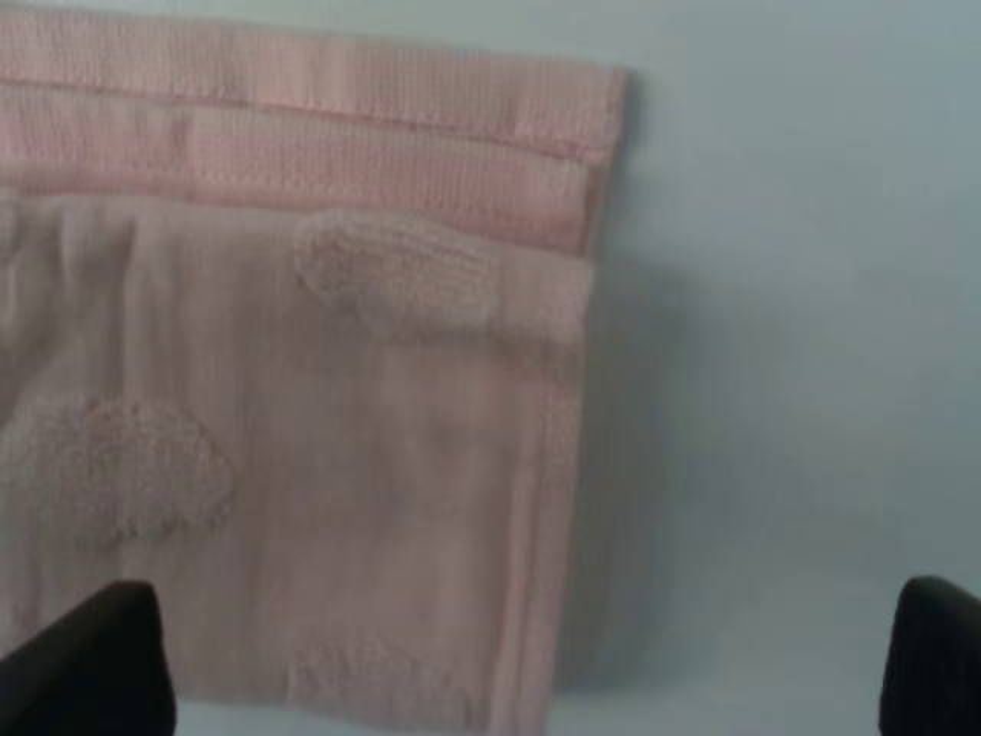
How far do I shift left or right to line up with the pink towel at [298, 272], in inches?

1.6 inches to the left

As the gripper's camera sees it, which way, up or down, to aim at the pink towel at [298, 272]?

up

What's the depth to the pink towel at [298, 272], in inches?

roughly 6.7 inches

